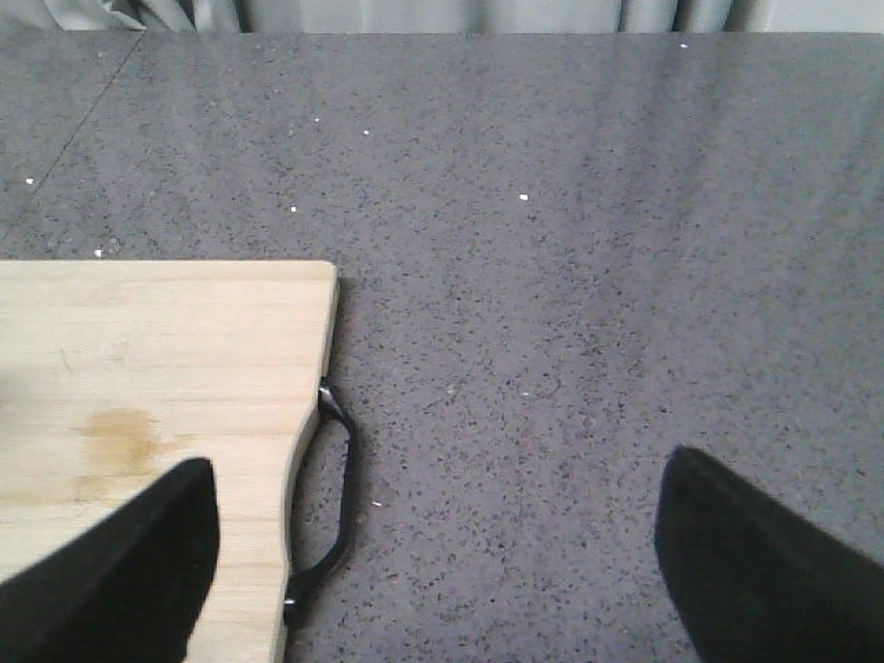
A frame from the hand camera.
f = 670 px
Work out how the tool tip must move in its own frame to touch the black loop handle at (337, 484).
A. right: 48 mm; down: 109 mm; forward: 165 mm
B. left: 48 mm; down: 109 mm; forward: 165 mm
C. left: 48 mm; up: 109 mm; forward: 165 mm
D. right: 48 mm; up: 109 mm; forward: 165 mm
B.
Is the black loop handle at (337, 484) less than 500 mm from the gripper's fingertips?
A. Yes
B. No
A.
